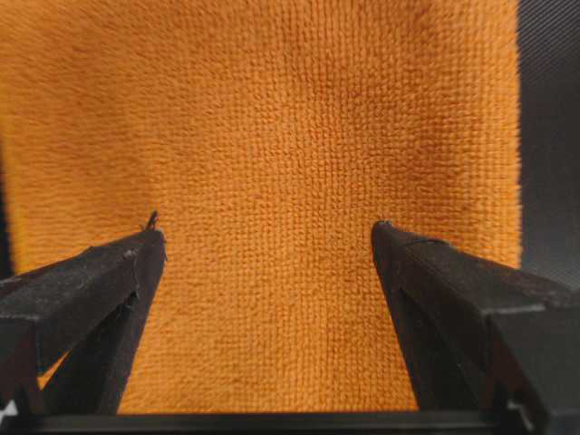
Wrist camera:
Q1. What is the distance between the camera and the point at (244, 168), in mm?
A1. The depth is 171 millimeters.

